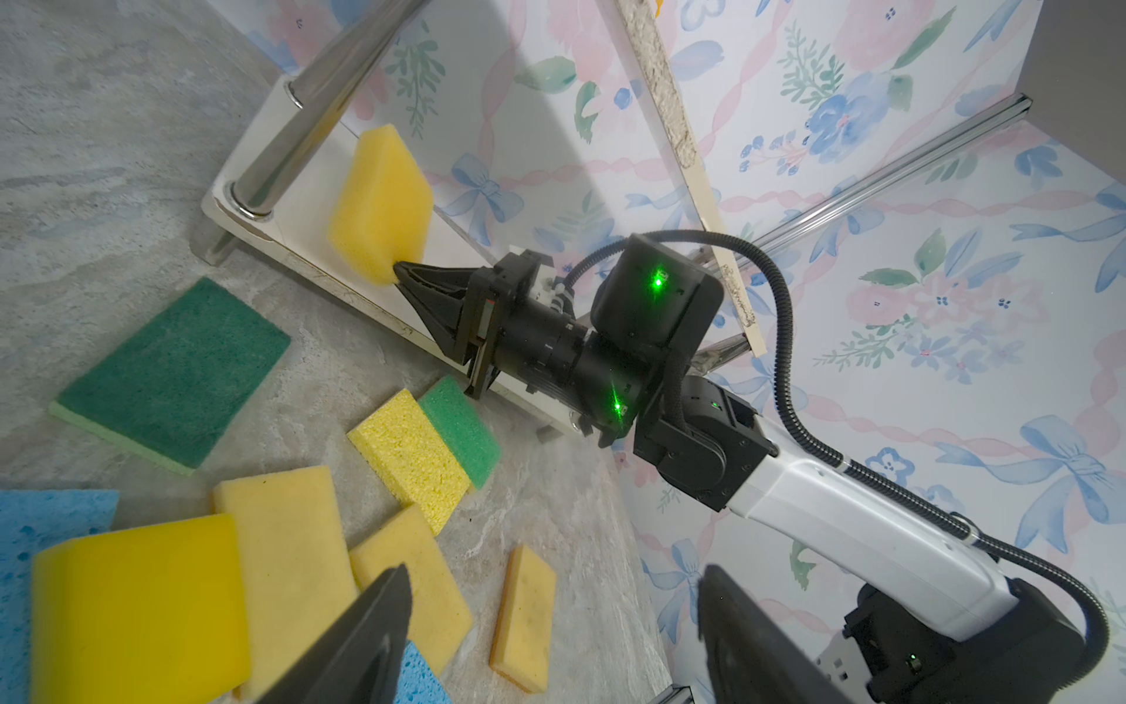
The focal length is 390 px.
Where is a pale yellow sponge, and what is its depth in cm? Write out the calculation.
Position in the image: (385, 206)
Edge pixels: (364, 276), (407, 148)
Apparent size = √((407 - 364)² + (276 - 148)²) = 135 px
True size ≈ 10.9 cm
Depth = focal length · true size / apparent size = 390 · 10.9 / 135 = 31.5 cm
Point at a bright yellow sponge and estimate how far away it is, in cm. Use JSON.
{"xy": [138, 612], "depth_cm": 18.2}
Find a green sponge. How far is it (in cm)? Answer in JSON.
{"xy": [162, 397], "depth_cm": 23.7}
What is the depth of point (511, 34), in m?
0.53
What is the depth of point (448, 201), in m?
0.70
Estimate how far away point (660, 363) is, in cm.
26.4
